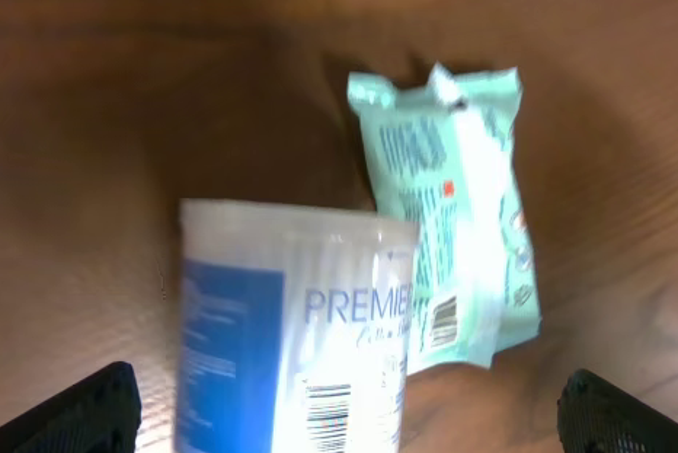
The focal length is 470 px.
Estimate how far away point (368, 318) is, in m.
0.13
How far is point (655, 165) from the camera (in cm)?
27.3
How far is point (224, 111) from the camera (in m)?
0.19
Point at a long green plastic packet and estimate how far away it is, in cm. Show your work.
Position in the image: (437, 127)
Edge pixels: (433, 70), (456, 361)
Size in pixels = sqrt((456 - 433)^2 + (361 - 70)^2) = 292 px
Real size: about 12.7 cm
Distance from the camera = focal length * real size / size in pixels = 470 * 12.7 / 292 = 20.4 cm
